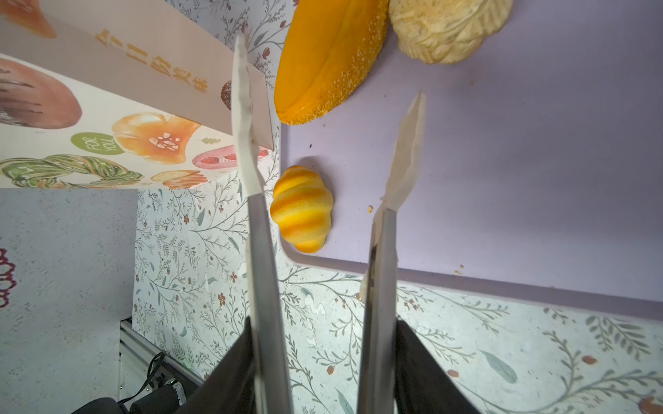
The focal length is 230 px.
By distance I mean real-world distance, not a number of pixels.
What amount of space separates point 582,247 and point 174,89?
1.117 ft

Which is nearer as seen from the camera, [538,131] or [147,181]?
[538,131]

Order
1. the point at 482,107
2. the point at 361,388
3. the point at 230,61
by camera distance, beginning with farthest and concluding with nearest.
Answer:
the point at 230,61, the point at 482,107, the point at 361,388

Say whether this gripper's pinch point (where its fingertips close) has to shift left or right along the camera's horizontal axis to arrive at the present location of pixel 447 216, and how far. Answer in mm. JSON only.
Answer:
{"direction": "right", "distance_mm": 101}

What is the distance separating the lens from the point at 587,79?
0.153 m

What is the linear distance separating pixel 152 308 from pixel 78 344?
21.1 centimetres

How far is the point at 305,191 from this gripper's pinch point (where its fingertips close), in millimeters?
151

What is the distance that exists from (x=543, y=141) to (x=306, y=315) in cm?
26.8

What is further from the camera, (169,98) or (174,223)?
(174,223)

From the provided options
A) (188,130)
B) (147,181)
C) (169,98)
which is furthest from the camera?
(147,181)

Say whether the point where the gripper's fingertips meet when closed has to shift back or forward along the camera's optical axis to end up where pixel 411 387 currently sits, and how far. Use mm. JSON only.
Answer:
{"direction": "back", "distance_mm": 22}

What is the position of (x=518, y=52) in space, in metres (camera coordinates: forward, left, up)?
(0.174, -0.142, 0.105)

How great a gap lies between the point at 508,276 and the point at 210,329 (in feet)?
1.347

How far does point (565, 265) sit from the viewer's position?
0.157 m

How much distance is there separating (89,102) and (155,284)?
43.2cm

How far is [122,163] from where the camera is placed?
25.7cm

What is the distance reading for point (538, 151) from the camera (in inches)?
6.53

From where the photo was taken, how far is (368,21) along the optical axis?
0.182 meters

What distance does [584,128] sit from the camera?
0.154 m

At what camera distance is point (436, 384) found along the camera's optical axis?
63mm

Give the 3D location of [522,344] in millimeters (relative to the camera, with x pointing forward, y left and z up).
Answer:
(169, -141, -98)

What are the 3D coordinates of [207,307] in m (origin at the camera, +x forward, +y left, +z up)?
(0.383, 0.201, -0.165)

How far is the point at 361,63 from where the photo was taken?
0.198 metres

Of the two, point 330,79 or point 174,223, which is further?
point 174,223

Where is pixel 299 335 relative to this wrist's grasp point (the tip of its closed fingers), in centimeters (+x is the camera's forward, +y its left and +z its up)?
(18.4, 3.4, -10.0)

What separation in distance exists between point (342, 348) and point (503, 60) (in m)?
0.286

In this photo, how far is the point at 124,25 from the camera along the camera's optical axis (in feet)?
0.612
